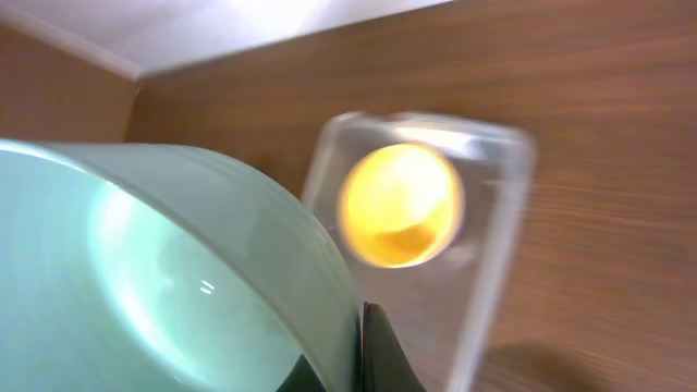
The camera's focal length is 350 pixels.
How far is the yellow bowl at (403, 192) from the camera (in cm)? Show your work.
True size ≈ 11.9 cm
Opposite edges: (400, 144), (400, 266)
Size in pixels = 266 - 144 = 122 px
Depth = focal length · true size / size in pixels = 350 · 11.9 / 122 = 34.1 cm
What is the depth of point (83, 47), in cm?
81.7
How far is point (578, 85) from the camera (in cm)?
32.6
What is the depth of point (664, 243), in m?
0.269
